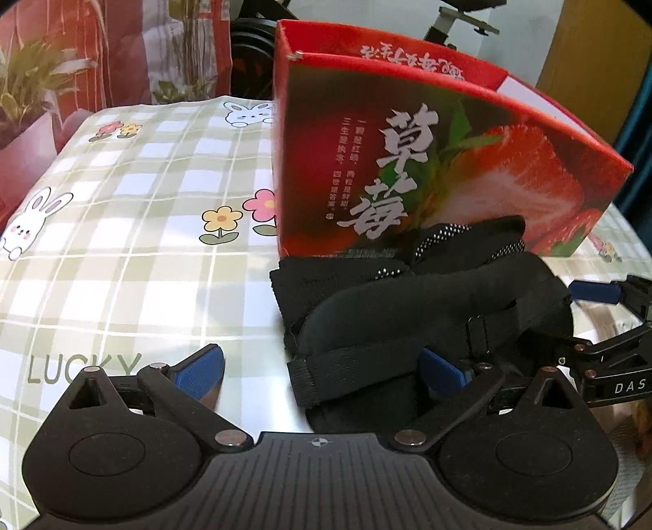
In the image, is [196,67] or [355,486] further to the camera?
[196,67]

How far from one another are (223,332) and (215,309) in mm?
16

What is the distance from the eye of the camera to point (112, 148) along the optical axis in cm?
27.2

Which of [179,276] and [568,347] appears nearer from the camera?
[568,347]

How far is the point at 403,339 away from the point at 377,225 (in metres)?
0.07

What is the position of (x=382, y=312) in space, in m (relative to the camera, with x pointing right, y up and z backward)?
(0.030, -0.018, -0.143)

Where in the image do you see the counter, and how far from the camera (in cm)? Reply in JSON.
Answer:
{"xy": [122, 196], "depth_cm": 22.3}

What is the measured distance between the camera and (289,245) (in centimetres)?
18.6

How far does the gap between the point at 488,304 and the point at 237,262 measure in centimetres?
16.0

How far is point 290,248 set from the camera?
18.8 centimetres

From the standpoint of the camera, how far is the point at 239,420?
135 mm

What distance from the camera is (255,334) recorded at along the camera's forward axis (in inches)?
6.52

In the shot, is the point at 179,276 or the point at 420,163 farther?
the point at 179,276

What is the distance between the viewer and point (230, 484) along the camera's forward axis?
4.5 centimetres

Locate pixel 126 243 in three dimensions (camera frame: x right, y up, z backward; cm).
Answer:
(-14.3, 2.4, -19.3)

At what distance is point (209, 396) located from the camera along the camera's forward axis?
5.53 inches

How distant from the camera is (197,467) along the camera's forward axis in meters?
0.05

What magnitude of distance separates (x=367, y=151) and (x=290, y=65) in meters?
0.06
